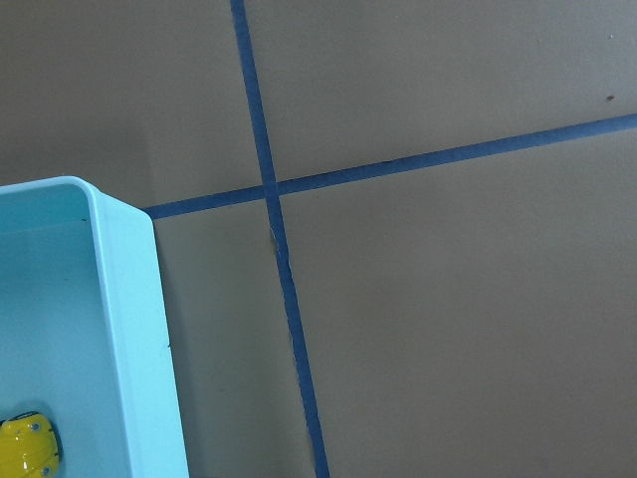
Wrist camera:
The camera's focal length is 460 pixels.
The camera's distance to pixel 305,148 comes out to 34.6 cm.
Looking through the camera, pixel 285,404 is about 34.1 cm away.
Relative to the camera, pixel 264,168 sits at a depth of 34.7 cm.
